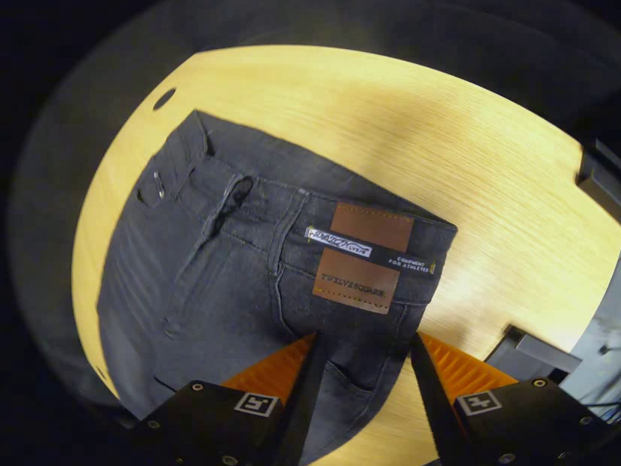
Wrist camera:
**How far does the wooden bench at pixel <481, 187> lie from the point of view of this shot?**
I'd estimate 13.1cm.

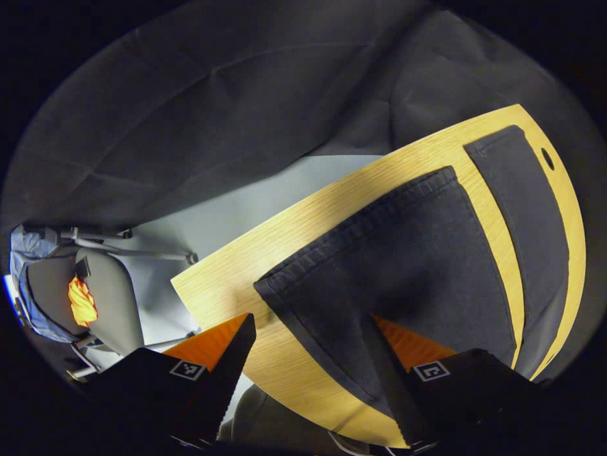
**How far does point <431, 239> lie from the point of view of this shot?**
I'd estimate 15.6cm.

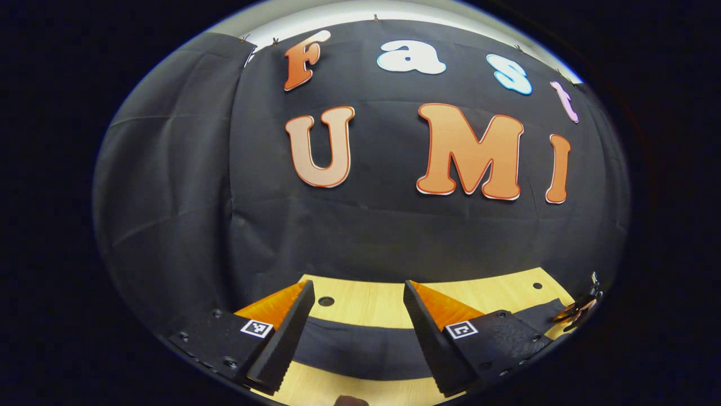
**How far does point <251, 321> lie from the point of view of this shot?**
I'd estimate 6.3cm.

